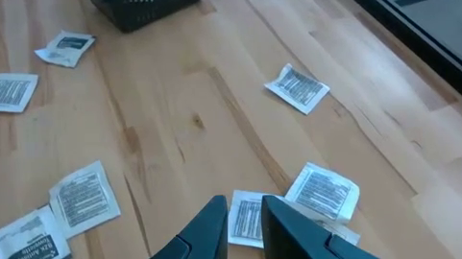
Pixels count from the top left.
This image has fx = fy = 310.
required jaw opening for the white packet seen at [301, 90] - 53 mm.
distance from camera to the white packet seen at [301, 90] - 335 mm.
